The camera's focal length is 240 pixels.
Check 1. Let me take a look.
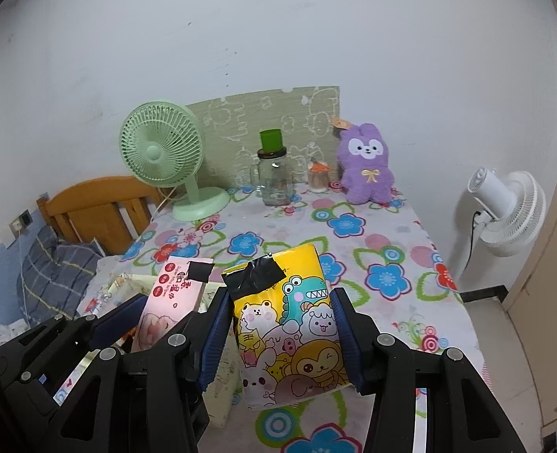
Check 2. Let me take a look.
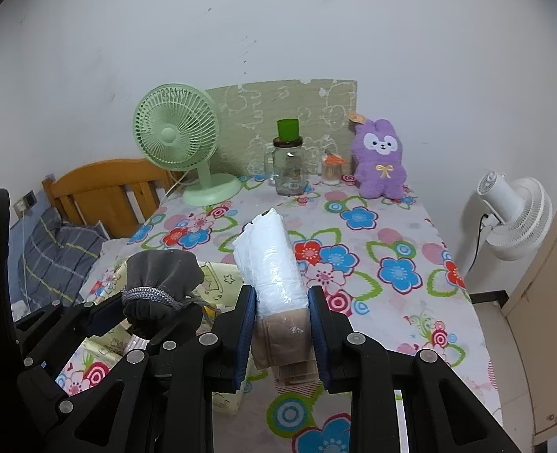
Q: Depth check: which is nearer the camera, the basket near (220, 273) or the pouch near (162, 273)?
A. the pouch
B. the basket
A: A
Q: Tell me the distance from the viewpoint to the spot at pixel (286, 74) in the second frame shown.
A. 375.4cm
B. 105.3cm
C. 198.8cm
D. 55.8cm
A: D
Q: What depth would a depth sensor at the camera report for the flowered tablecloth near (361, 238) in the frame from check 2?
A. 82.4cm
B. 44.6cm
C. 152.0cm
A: B
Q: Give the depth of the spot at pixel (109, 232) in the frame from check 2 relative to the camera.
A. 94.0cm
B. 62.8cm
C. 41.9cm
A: A
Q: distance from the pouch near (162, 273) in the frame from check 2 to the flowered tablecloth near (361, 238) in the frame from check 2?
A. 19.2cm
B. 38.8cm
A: B
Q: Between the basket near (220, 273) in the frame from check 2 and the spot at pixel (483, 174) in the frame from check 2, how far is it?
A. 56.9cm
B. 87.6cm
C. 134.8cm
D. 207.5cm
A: B
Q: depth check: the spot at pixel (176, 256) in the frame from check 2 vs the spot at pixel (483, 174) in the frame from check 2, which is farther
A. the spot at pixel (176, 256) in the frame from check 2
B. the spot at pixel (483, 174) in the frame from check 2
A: B
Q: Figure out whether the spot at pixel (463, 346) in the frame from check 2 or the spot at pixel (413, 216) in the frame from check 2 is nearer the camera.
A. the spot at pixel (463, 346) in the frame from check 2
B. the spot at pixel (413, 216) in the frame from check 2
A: A
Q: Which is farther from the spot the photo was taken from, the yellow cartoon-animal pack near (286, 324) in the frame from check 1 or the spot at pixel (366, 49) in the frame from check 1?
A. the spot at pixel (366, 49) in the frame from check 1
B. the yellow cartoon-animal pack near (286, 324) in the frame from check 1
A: A
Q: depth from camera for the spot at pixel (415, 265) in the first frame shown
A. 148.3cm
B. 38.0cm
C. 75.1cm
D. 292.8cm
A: B
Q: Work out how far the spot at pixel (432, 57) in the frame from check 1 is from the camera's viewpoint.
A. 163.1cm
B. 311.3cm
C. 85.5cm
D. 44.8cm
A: D
